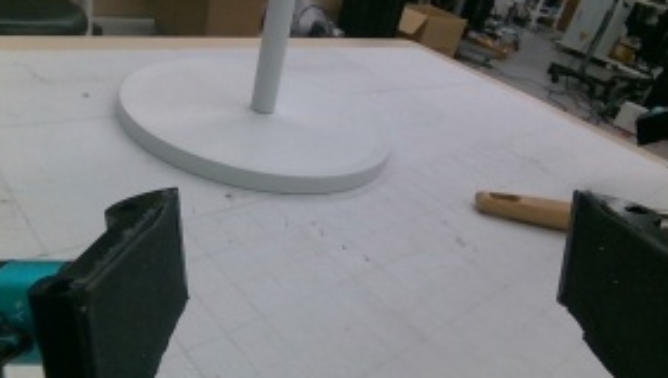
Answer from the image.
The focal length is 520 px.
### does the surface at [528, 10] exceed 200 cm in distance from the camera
yes

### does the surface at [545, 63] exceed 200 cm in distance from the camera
yes

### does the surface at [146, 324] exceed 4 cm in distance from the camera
yes

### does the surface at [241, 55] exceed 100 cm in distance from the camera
no

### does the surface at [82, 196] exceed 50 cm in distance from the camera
no

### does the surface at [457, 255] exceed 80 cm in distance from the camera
no

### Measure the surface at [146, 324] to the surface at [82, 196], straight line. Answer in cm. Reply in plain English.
Approximately 22.0 cm.

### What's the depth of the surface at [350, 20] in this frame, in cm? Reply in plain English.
It's 325.3 cm away.

